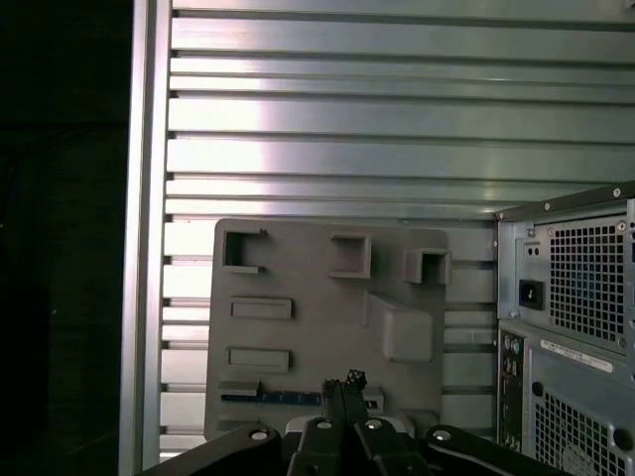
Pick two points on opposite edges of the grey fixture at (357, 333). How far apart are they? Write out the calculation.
Real span ≈ 21.8 cm
Edge pixels: (209, 328), (443, 337)
Span in the image = √((443 - 209)² + (337 - 328)²) = 234 px
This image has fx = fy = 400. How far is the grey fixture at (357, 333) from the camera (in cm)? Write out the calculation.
Distance from the camera = focal length · real span / span in the image = 400 · 21.8 / 234 = 37.3 cm
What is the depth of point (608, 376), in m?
0.23
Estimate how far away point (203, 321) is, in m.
0.37
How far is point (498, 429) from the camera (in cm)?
35.8
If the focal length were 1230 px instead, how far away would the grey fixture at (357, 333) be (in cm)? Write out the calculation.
Distance from the camera = focal length · real span / span in the image = 1230 · 21.8 / 234 = 114.6 cm
